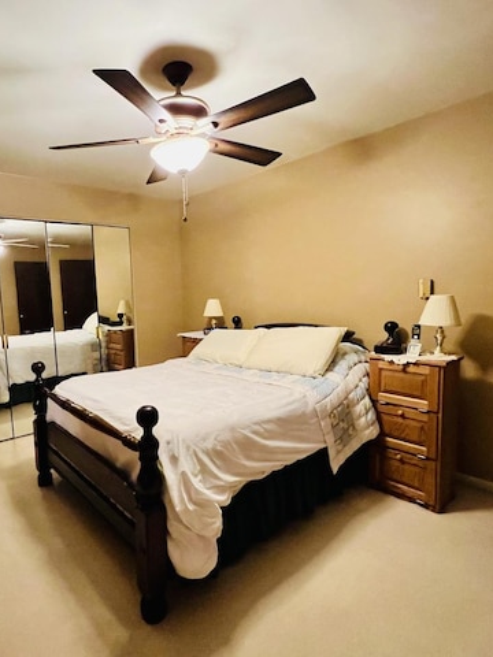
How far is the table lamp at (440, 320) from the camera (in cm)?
229.3
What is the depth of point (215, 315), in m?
4.055
